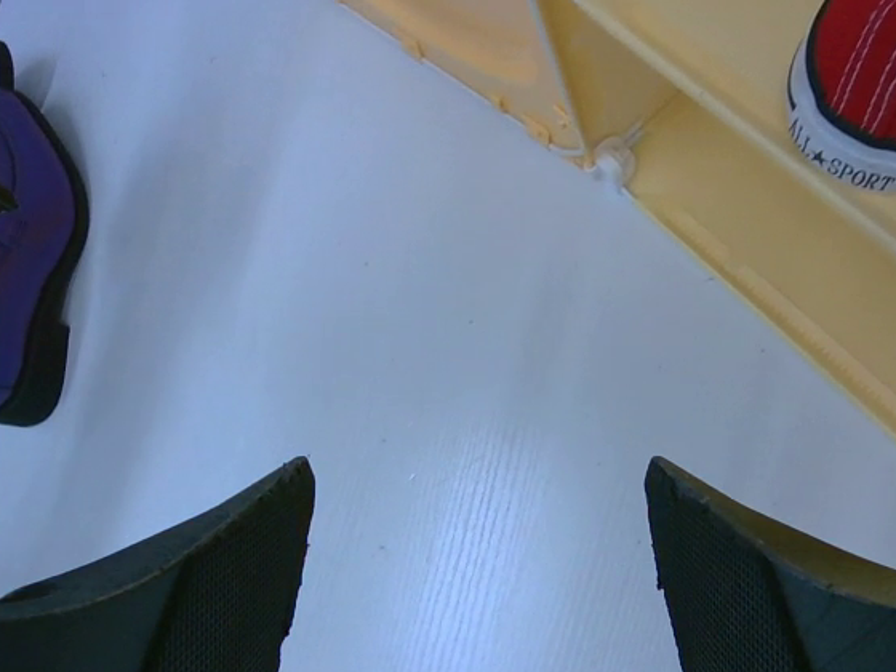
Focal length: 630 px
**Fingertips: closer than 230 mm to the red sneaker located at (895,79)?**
yes

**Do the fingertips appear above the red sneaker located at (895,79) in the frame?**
no

